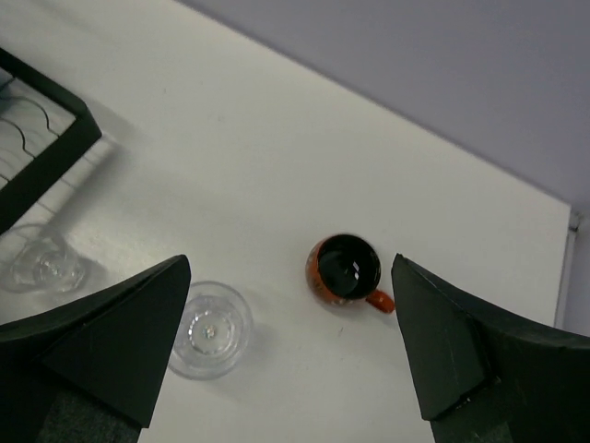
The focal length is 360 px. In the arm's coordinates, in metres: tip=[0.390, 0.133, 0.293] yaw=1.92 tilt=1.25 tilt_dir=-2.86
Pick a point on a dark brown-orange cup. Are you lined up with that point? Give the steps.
Dark brown-orange cup: at (343, 268)
Going straight down, the gripper lands at: (253, 325)
Offset right in the picture: about 0.102 m
Offset up in the picture: about 0.067 m
Picture right, in the arm's axes = (cos(yaw), sin(yaw)) = (cos(1.92), sin(1.92)) = (-0.342, 0.940)
Picture up, in the arm's axes = (-sin(yaw), cos(yaw)) = (-0.940, -0.342)
Move = offset right * picture right + offset up * picture up = 0.102 * (-0.342, 0.940) + 0.067 * (-0.940, -0.342) = (-0.098, 0.073) m
New position = tip + move = (0.390, 0.133) + (-0.098, 0.073) = (0.292, 0.206) m
Length of the move = sqrt((-0.098)^2 + 0.073^2) = 0.122 m
Lined up (within 0.02 m)? 0.122 >= 0.02, so no
